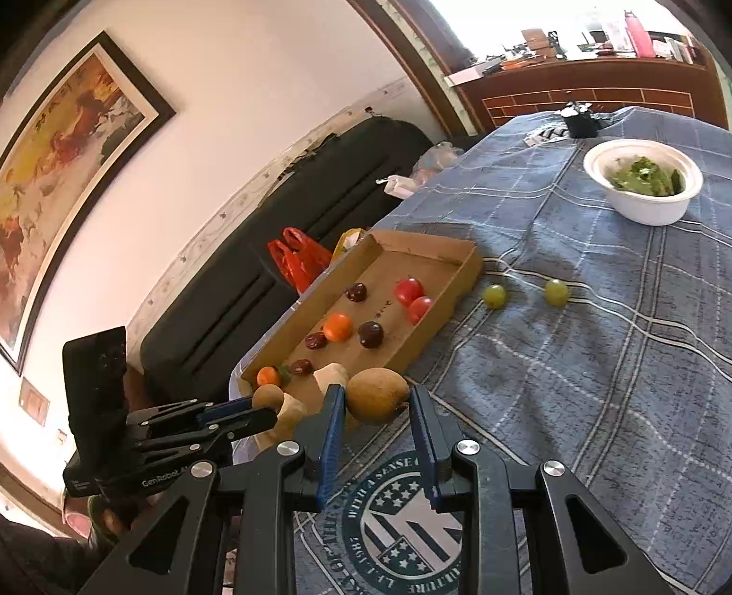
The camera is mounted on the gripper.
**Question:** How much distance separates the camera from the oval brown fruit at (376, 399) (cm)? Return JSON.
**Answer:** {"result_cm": 11.1}

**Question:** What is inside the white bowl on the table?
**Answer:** Green leaves are in the white bowl.

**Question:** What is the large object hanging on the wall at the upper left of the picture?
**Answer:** It is a framed painting.

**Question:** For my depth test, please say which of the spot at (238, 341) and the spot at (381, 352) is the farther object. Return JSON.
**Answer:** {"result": "spot at (238, 341)"}

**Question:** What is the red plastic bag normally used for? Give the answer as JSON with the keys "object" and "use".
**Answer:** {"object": "red plastic bag", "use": "carrying or holding items"}

